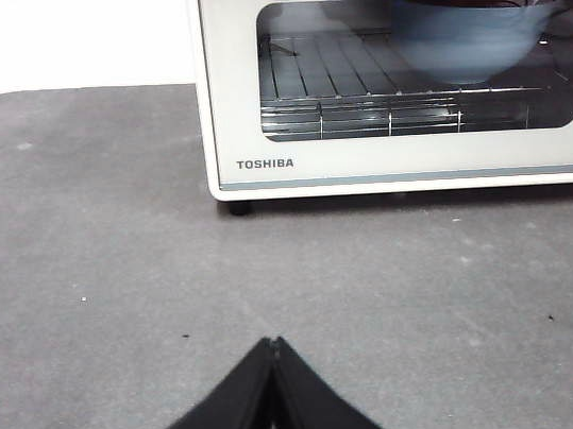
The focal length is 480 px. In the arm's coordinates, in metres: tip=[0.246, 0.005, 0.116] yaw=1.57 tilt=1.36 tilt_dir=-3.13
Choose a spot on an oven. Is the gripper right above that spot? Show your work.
Oven: at (364, 124)
Where the gripper would land: below the image
Gap right in the image ≈ 0.063 m
Gap up in the image ≈ 0.248 m
Image right, in the arm's axes = (cos(yaw), sin(yaw)) = (cos(1.57), sin(1.57)) = (0.001, 1.000)
Image up, in the arm's axes = (-sin(yaw), cos(yaw)) = (-1.000, 0.001)
Move = gap right × image right + gap up × image up = 0.063 × (0.001, 1.000) + 0.248 × (-1.000, 0.001) = (-0.248, 0.063) m
Target = tip + move = (0.246, 0.005) + (-0.248, 0.063) = (-0.002, 0.068) m
Length of the move = √((-0.248)² + 0.063²) = 0.256 m
Lined up (within 0.02 m)? 0.256 ≥ 0.02, so no
